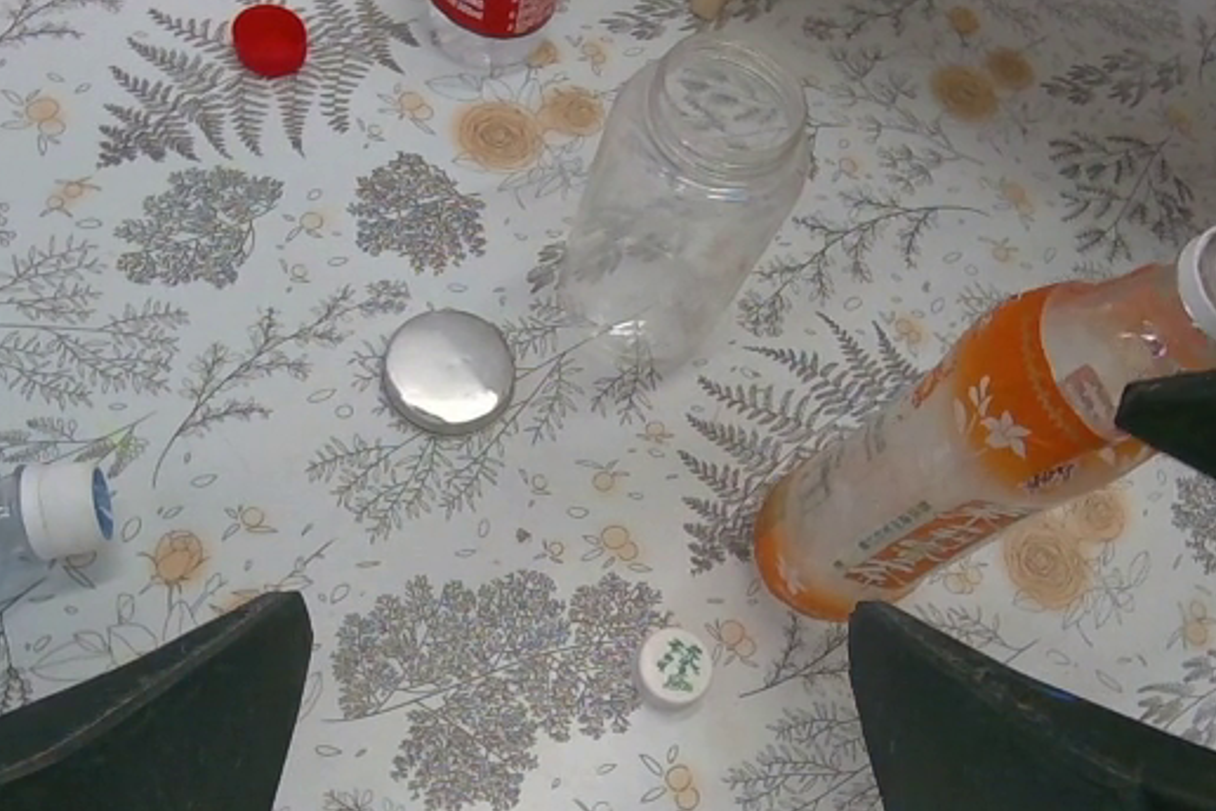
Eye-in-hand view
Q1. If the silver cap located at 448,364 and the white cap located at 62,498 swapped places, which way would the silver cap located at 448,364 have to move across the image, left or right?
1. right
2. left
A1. 2

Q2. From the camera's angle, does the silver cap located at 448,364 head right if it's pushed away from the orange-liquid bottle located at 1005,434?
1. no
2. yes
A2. 1

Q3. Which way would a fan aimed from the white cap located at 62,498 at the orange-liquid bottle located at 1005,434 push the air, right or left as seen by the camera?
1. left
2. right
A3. 2

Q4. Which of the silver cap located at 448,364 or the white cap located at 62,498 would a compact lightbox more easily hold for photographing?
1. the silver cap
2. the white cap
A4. 2

